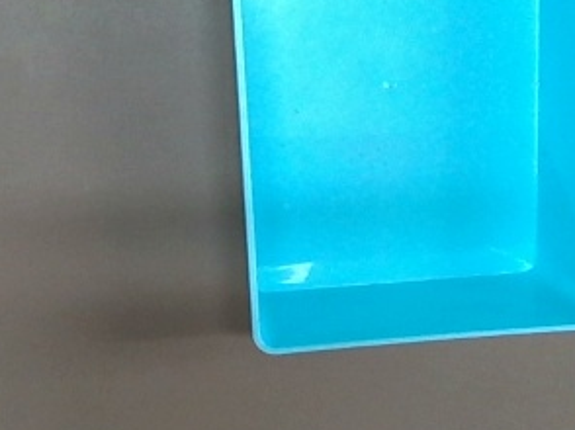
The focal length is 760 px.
### Depth reading at the spot at 343,374?
[A] 4.9 inches [B] 23.8 inches [C] 14.0 inches [D] 8.2 inches
[B]

### Could you tell me how far apart the spot at 298,262 and the spot at 343,374 really are?
[A] 3.8 inches [B] 1.8 inches
[A]

### Range to the spot at 413,354?
[A] 12.0 inches [B] 48.2 inches [C] 96.6 inches [D] 24.1 inches
[D]

### Distance between the spot at 534,300 and the spot at 572,376 please
[A] 4.4 inches [B] 2.9 inches
[A]

### What distance is the spot at 298,262 from the camera at?
[A] 23.0 inches [B] 10.5 inches [C] 110.7 inches [D] 50.4 inches
[A]

### What's the distance to the spot at 534,300 from the camera position?
[A] 61.0 inches [B] 30.9 inches [C] 43.4 inches [D] 22.0 inches
[D]

### The spot at 409,102 — depth?
[A] 47.4 inches [B] 22.6 inches
[B]

